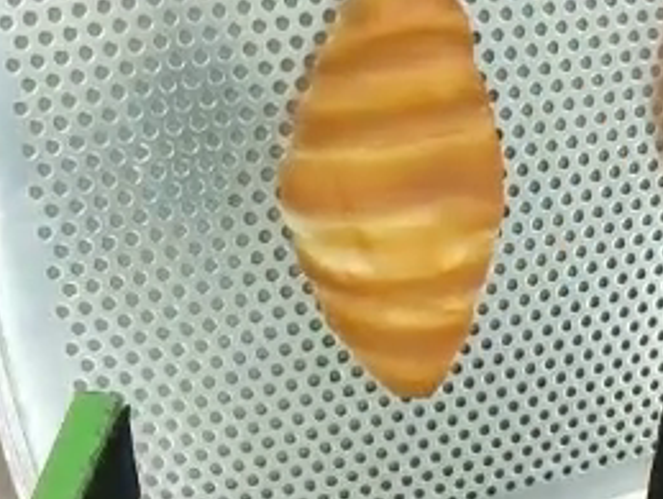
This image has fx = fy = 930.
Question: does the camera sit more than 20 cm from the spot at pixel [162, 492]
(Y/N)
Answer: Y.

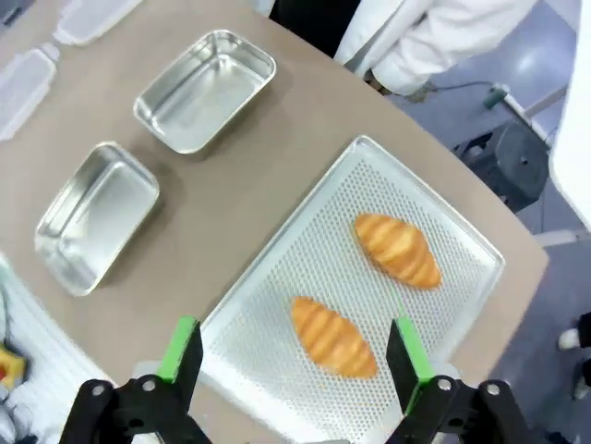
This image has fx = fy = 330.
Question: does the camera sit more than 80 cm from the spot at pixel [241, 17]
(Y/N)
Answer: N.

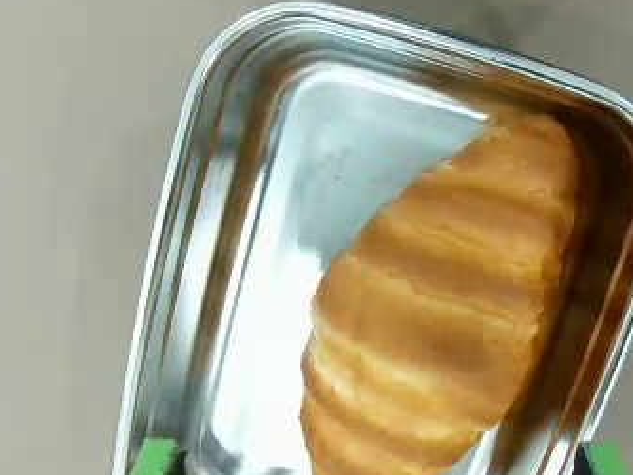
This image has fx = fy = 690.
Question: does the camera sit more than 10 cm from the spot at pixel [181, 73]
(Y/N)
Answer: Y.

